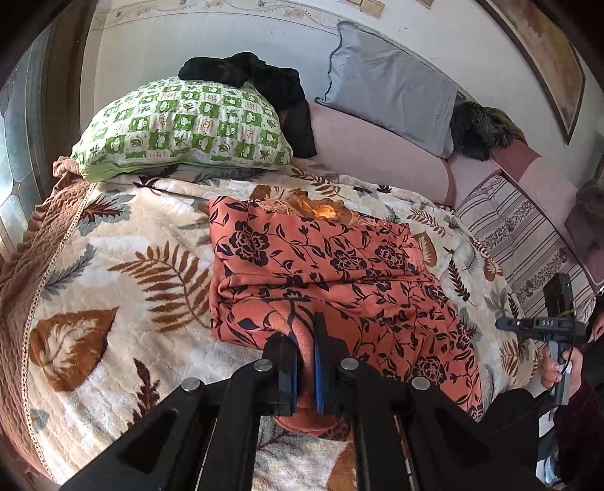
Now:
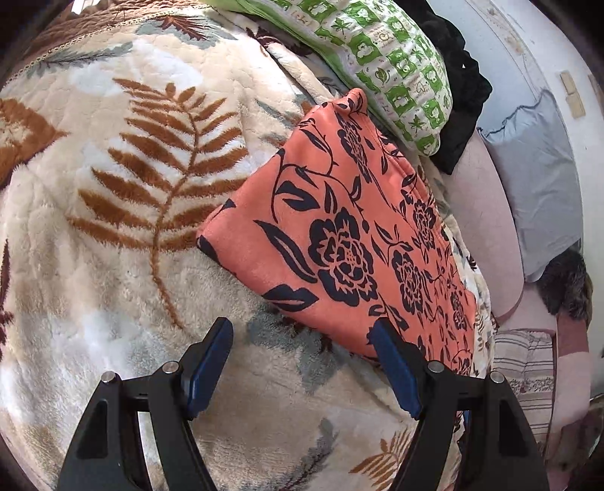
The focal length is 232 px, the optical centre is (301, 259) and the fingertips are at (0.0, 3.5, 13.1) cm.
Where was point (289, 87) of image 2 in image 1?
[186, 204]
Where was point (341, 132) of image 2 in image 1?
[234, 204]
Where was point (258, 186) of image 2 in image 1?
[214, 269]
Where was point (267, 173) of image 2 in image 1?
[214, 261]
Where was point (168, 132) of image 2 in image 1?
[161, 275]
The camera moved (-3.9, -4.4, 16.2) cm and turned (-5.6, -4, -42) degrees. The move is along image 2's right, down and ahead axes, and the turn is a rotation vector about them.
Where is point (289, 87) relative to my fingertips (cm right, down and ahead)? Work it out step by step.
In image 1: (186, 204)
Lens distortion: too large to triangulate
Depth by eye ≈ 21.4 cm
Right of the camera ≈ -1.3 cm
Down from the camera ≈ -19.9 cm
From the fingertips = (right, down, depth) - fingertips = (-1.3, -19.9, 21.4) - (0.0, 3.5, 13.1) = (-1.3, -23.4, 8.3) cm
Between the fingers? no
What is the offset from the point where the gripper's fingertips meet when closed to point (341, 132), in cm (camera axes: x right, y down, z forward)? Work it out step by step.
In image 1: (234, 204)
Lens distortion: too large to triangulate
Depth by eye ≈ 19.8 cm
Right of the camera ≈ 3.9 cm
Down from the camera ≈ -12.3 cm
From the fingertips = (right, down, depth) - fingertips = (3.9, -12.3, 19.8) - (0.0, 3.5, 13.1) = (3.9, -15.8, 6.7) cm
Between the fingers? no
